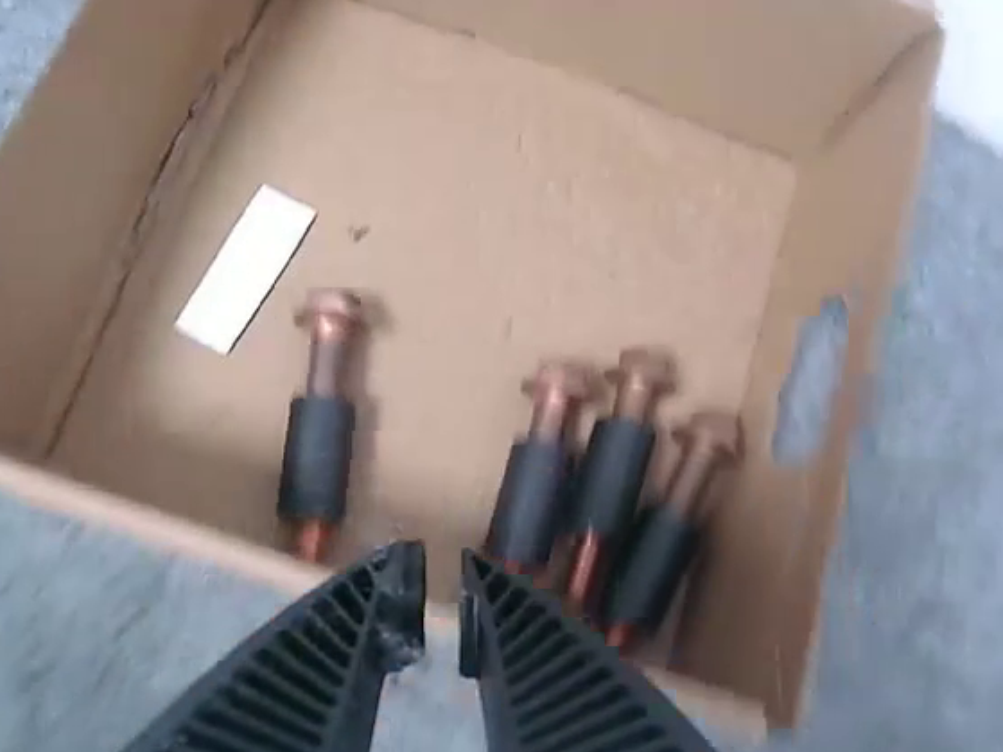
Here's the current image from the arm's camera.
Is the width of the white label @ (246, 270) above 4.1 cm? no
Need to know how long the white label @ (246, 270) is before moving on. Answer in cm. 5.1 cm
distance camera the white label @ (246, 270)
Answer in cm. 24.0 cm
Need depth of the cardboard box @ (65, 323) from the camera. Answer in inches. 8.4 in
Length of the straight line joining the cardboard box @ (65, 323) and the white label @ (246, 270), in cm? 5.2 cm
